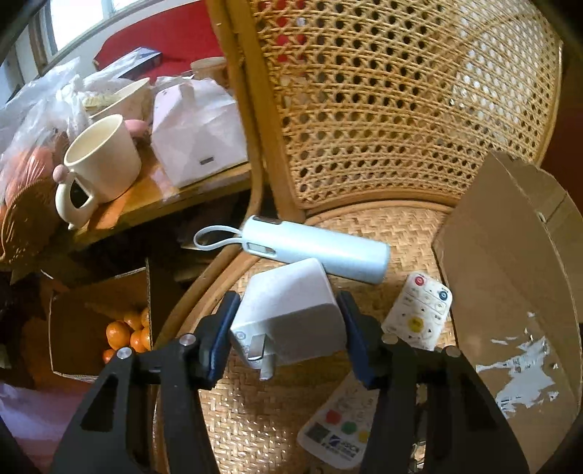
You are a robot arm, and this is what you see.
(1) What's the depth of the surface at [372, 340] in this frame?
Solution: 7.5 centimetres.
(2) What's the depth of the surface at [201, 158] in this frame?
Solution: 21.6 centimetres.
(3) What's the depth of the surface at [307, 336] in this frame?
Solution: 9.0 centimetres.
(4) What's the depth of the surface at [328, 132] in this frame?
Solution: 15.4 centimetres.
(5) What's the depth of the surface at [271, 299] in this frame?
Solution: 10.2 centimetres.
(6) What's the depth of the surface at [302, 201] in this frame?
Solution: 19.4 centimetres.
